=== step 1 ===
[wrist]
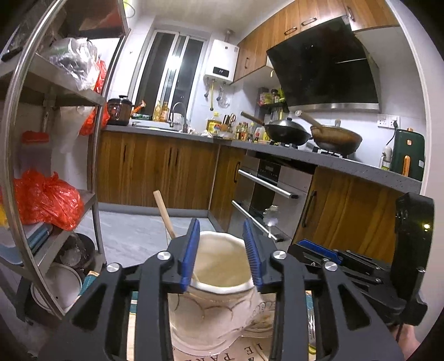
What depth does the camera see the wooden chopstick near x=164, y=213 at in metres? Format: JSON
{"estimate_m": 0.135}
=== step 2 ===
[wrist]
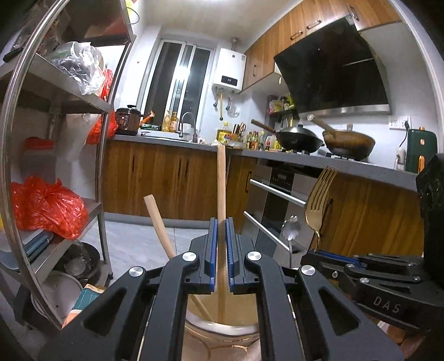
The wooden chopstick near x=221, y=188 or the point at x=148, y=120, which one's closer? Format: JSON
{"estimate": "wooden chopstick near x=221, y=188"}
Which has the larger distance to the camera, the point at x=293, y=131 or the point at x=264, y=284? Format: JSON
{"estimate": "point at x=293, y=131"}
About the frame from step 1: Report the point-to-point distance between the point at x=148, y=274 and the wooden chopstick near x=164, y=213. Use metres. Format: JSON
{"estimate_m": 0.074}
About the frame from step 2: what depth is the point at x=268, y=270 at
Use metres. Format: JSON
{"estimate_m": 0.069}
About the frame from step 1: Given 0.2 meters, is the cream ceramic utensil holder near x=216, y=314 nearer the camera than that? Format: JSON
{"estimate": true}
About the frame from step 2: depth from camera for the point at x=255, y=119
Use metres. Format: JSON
{"estimate_m": 1.858}
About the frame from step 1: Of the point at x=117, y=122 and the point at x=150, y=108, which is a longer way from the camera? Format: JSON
{"estimate": "point at x=150, y=108"}
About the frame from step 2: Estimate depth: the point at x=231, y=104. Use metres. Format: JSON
{"estimate_m": 1.965}
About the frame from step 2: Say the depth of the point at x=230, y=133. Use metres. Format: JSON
{"estimate_m": 1.907}
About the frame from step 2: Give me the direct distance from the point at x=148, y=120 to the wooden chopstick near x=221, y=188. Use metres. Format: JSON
{"estimate_m": 2.075}
